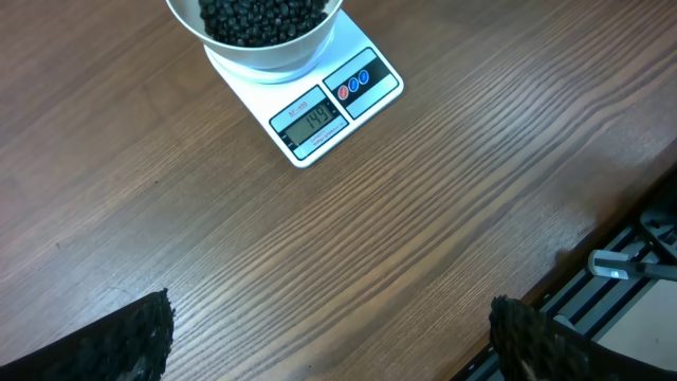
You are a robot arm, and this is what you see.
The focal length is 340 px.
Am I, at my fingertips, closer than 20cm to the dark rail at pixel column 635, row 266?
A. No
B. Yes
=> A
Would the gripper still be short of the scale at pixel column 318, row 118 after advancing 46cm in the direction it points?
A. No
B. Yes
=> A
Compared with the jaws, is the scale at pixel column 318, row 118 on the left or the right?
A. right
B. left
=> B
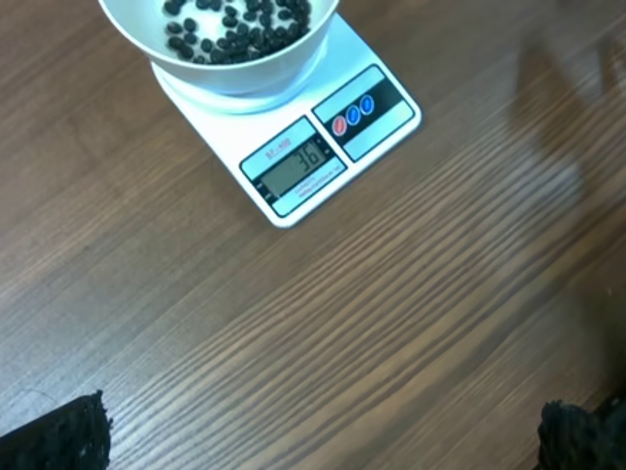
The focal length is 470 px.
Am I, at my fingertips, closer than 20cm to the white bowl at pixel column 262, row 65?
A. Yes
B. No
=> B
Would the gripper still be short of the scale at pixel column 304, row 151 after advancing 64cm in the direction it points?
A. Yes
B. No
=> B
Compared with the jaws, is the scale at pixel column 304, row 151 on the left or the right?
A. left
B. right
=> A
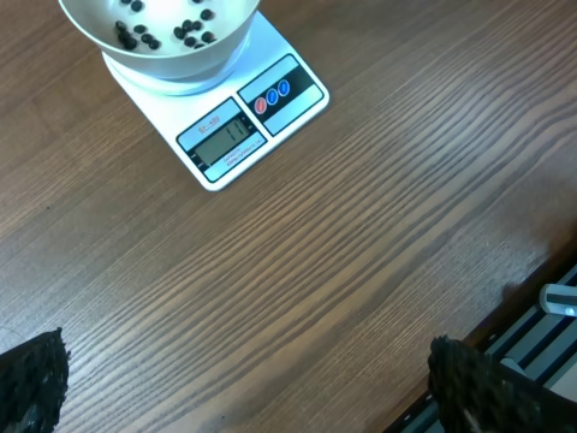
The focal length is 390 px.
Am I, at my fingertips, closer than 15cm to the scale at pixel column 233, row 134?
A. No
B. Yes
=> A
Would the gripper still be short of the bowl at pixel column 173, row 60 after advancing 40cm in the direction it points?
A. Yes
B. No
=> B
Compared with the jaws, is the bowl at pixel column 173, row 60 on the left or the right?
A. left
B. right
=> A
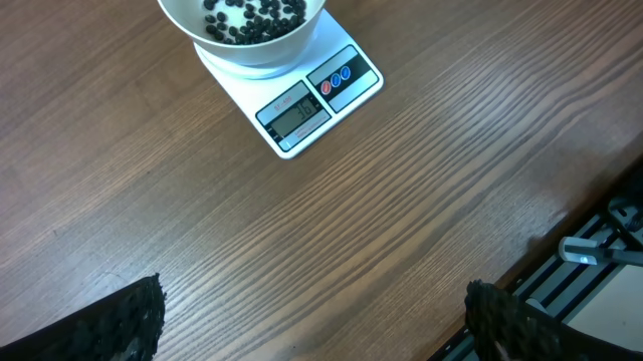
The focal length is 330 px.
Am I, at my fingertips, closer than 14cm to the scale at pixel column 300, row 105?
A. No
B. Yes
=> A
